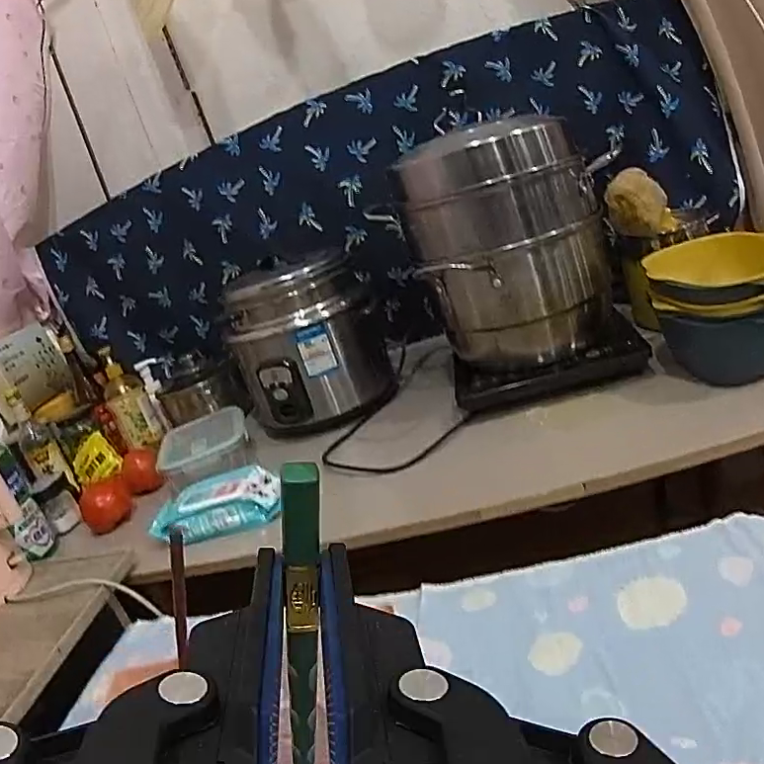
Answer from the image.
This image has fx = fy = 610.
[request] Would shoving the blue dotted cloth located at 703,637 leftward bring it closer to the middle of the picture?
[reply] Yes.
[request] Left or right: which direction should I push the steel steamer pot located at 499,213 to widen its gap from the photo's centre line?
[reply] Right.
